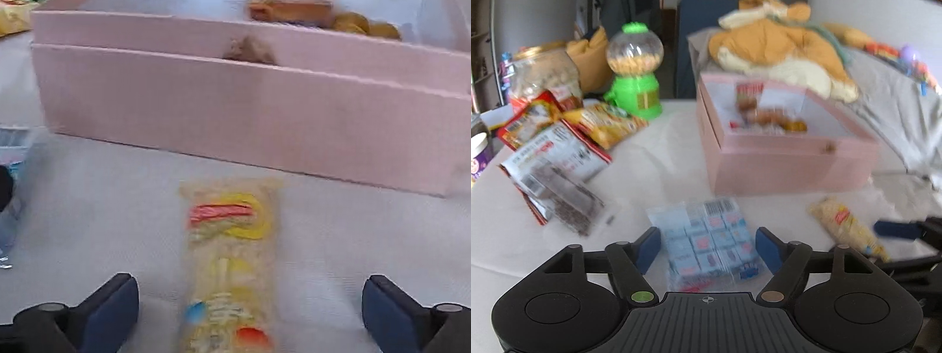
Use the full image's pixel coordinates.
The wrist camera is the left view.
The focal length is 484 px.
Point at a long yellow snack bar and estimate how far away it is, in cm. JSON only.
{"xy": [232, 295], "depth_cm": 13.6}
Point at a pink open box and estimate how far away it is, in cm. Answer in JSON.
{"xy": [254, 113], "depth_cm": 19.7}
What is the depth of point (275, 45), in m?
0.179
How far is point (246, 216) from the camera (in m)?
0.164
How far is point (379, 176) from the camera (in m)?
0.201
